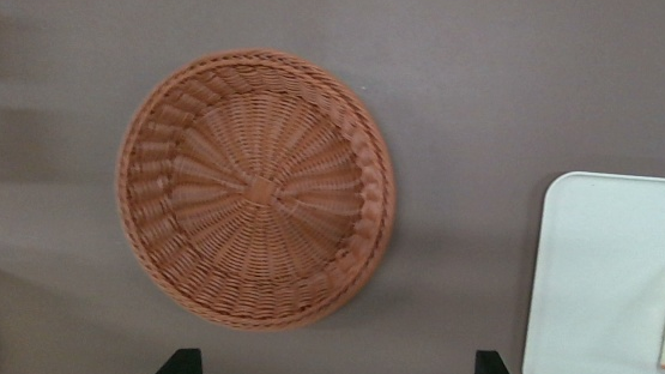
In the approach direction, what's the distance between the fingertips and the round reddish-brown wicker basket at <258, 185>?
approximately 0.362 m

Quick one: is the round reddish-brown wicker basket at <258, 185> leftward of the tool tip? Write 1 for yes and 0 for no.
1

